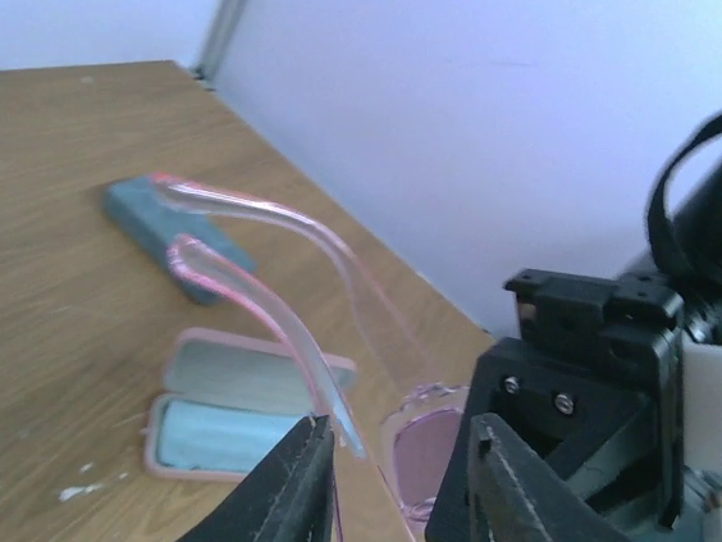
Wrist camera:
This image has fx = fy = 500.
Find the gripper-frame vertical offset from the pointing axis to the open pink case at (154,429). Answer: 223 millimeters down
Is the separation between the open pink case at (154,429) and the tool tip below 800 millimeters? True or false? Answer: true
